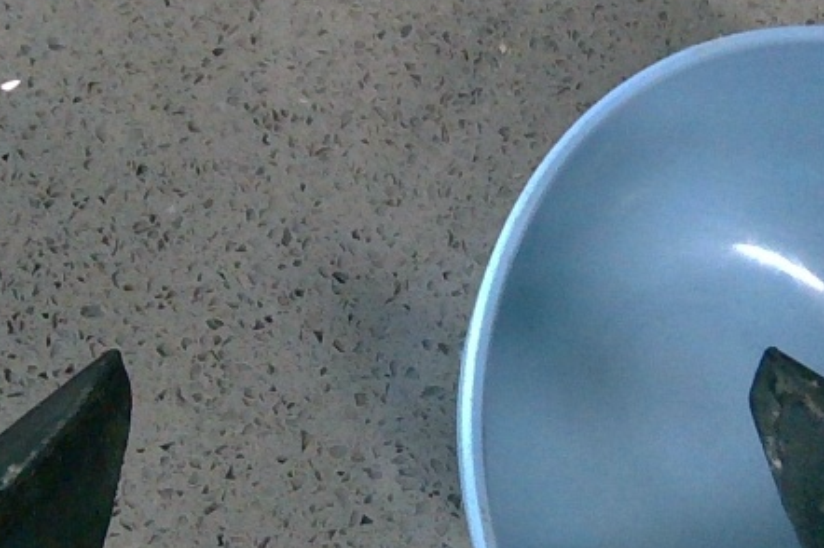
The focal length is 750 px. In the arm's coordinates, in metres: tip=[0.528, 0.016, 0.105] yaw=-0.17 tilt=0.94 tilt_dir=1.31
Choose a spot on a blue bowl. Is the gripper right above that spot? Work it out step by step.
Blue bowl: pixel (755, 198)
Where the gripper would land: (367, 432)
Error right in the image ≈ 0.081 m
Error up in the image ≈ 0.048 m
Image right, in the arm's axes = (cos(yaw), sin(yaw)) = (cos(-0.17), sin(-0.17)) = (0.986, -0.169)
Image up, in the arm's axes = (-sin(yaw), cos(yaw)) = (0.169, 0.986)
Move = error right × image right + error up × image up = 0.081 × (0.986, -0.169) + 0.048 × (0.169, 0.986) = (0.088, 0.034) m
New position = tip + move = (0.528, 0.016) + (0.088, 0.034) = (0.616, 0.050) m
Length of the move = √(0.088² + 0.034²) = 0.094 m
Lined up (within 0.02 m)? 0.094 ≥ 0.02, so no
